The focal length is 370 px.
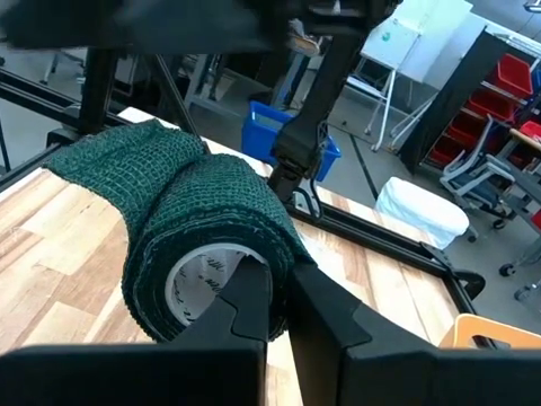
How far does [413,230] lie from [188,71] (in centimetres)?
226.6

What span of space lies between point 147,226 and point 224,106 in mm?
2800

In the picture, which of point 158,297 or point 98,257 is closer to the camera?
point 158,297

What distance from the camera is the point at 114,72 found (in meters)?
0.576

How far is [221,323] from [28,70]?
312.7cm

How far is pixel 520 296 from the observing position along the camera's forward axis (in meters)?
2.800

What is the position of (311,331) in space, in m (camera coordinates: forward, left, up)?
(0.074, -0.008, -0.026)

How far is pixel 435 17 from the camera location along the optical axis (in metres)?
3.901

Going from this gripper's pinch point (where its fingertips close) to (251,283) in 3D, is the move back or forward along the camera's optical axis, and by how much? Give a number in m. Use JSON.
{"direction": "back", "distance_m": 0.028}

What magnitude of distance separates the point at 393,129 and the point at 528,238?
190.0cm

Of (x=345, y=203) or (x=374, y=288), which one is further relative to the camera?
(x=345, y=203)

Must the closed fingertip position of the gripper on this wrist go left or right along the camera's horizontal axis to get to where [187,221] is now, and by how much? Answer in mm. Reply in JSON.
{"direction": "left", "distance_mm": 24}

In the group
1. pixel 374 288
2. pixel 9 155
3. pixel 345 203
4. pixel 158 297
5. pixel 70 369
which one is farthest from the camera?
pixel 9 155

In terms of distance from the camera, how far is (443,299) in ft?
2.169

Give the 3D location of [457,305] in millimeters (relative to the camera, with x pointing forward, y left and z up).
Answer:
(661, -326, -179)

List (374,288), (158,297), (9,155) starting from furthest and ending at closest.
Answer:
(9,155) > (374,288) > (158,297)

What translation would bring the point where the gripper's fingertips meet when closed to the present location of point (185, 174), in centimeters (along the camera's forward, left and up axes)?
(1.2, 3.1, 2.9)

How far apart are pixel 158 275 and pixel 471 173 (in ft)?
11.973

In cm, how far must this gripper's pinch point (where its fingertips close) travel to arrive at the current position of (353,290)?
48.6

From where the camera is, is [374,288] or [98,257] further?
[374,288]

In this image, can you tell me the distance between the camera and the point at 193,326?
6.2 centimetres

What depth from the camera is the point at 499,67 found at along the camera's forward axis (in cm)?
380.1

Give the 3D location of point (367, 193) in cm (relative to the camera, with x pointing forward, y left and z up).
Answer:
(323.9, -84.0, 8.2)

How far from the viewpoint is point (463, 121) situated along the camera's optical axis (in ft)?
13.131

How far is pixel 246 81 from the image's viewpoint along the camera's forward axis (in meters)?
3.357

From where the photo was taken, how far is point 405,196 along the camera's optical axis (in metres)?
1.822

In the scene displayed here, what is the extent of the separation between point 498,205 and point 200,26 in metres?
4.301
